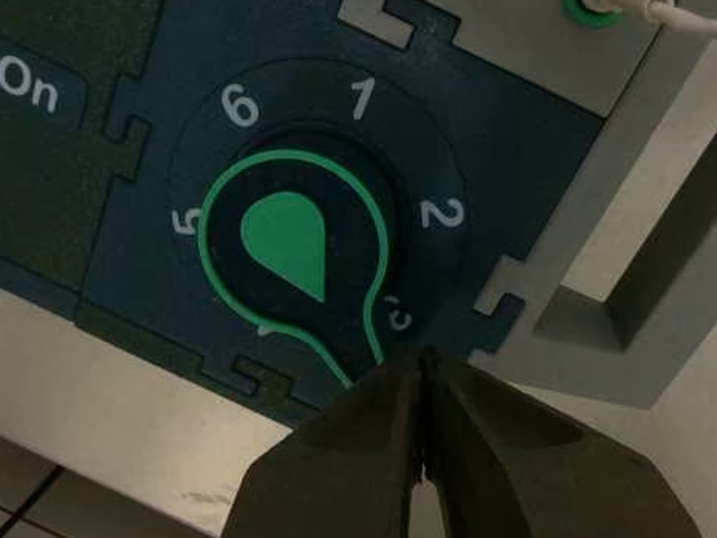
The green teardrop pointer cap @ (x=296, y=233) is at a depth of 14 centimeters.
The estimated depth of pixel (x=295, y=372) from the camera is 18 centimeters.
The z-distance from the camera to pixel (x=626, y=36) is 13 centimeters.
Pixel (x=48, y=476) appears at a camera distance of 49 centimeters.
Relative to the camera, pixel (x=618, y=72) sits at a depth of 13 centimeters.
